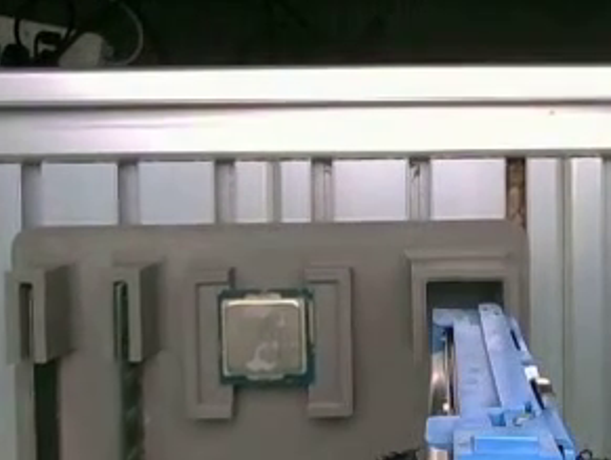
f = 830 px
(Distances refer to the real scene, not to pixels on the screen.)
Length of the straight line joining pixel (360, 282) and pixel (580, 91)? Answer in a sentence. The segment joining pixel (360, 282) and pixel (580, 91) has a length of 11.9 cm.
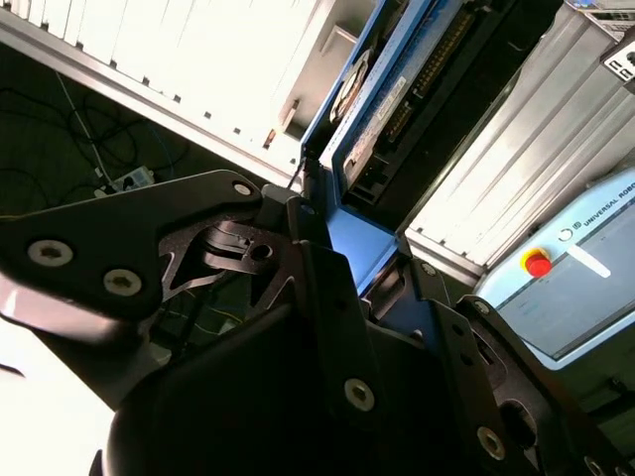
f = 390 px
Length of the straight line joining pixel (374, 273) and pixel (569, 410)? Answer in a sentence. The segment joining pixel (374, 273) and pixel (569, 410) has a length of 6.6 cm.
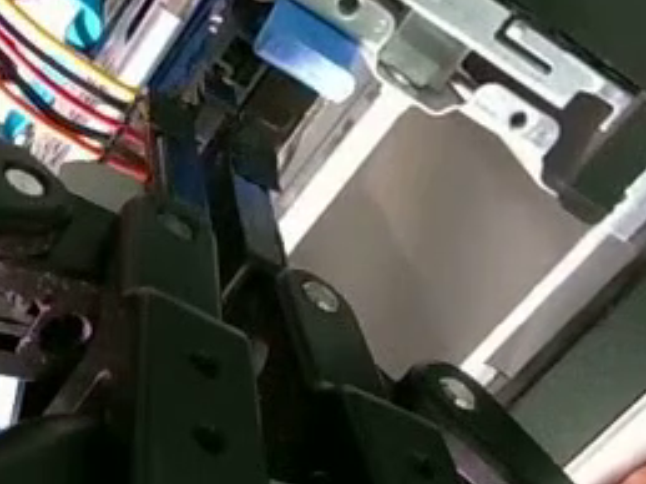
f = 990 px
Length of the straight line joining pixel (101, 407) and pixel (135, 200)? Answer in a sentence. The segment joining pixel (101, 407) and pixel (135, 200) has a length of 3.6 cm.
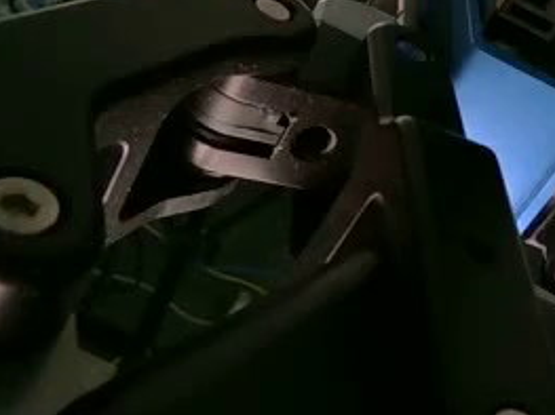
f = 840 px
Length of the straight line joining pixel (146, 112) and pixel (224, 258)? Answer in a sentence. The segment joining pixel (146, 112) and pixel (224, 258) has a length of 151.9 cm.
